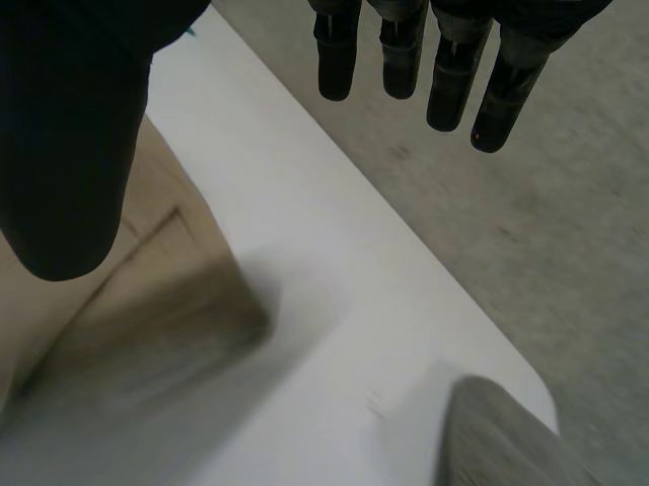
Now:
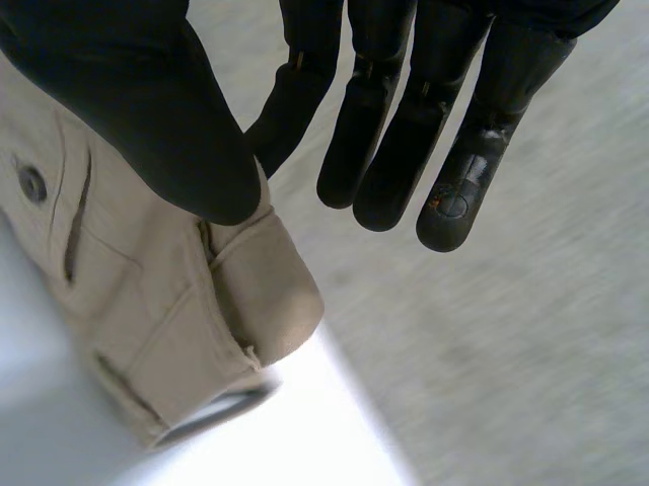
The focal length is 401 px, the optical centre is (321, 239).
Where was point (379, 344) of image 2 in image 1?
[446, 209]
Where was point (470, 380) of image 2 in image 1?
[540, 225]
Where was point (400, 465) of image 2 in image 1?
[480, 312]
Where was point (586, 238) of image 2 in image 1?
out of view
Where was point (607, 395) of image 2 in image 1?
out of view
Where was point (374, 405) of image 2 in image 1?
[449, 265]
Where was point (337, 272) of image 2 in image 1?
[395, 149]
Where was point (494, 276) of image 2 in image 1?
[556, 117]
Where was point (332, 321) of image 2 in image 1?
[397, 196]
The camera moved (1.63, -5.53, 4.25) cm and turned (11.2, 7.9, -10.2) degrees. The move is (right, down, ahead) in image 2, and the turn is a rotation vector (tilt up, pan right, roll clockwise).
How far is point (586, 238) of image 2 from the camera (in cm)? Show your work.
Match in image 1: out of view, so can't triangulate
Estimated depth ~ 52.1 cm
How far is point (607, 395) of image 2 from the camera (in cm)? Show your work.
Match in image 1: out of view, so can't triangulate
Estimated depth ~ 50.9 cm
